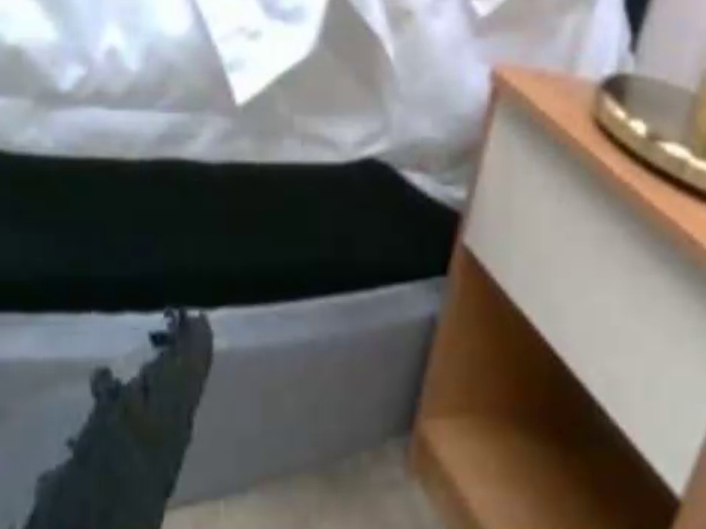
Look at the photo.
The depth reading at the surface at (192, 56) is 0.685 m.
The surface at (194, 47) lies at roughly 0.682 m from the camera.
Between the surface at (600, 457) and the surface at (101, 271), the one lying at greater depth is the surface at (600, 457).
